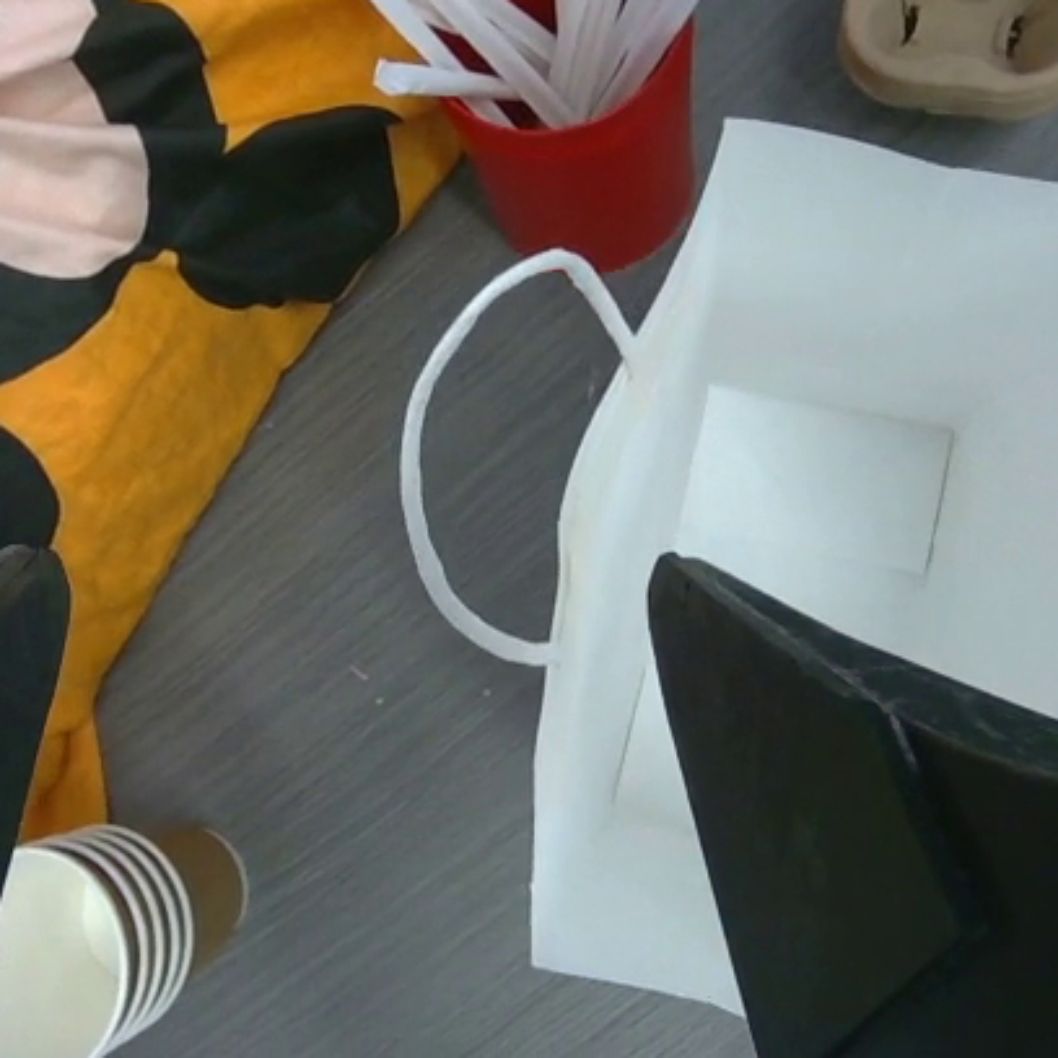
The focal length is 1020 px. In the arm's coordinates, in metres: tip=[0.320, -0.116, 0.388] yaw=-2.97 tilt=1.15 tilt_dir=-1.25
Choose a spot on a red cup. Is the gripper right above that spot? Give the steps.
Red cup: at (602, 190)
Going straight down, the gripper lands at: (605, 659)
Error right in the image ≈ 0.020 m
Error up in the image ≈ 0.196 m
Image right, in the arm's axes = (cos(yaw), sin(yaw)) = (cos(-2.97), sin(-2.97)) = (-0.985, -0.171)
Image up, in the arm's axes = (-sin(yaw), cos(yaw)) = (0.171, -0.985)
Move = error right * image right + error up * image up = 0.020 * (-0.985, -0.171) + 0.196 * (0.171, -0.985) = (0.014, -0.196) m
New position = tip + move = (0.320, -0.116) + (0.014, -0.196) = (0.334, -0.312) m
Length of the move = sqrt(0.014^2 + (-0.196)^2) = 0.196 m
Lined up (within 0.02 m)? 0.196 >= 0.02, so no
